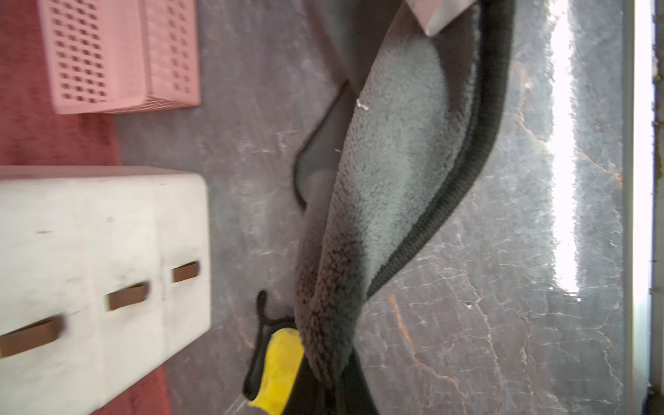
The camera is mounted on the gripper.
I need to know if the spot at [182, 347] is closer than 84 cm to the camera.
Yep
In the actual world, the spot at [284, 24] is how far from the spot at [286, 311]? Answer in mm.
Approximately 359 mm
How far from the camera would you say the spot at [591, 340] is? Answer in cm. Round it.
Approximately 20 cm
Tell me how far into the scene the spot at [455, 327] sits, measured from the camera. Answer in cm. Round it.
Approximately 25 cm
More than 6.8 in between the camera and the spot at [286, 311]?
Yep
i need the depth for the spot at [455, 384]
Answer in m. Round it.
Approximately 0.25 m
